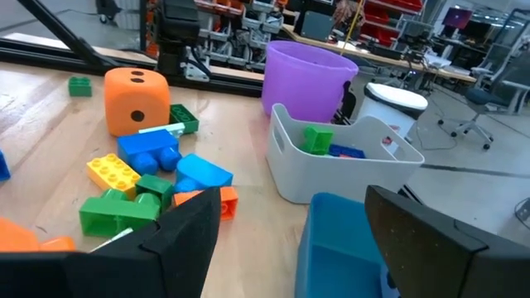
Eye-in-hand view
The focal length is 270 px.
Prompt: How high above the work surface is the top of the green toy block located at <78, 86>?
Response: Its top is 0.9 inches up.

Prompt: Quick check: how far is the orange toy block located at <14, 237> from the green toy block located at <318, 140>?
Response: Close to 13.9 inches.

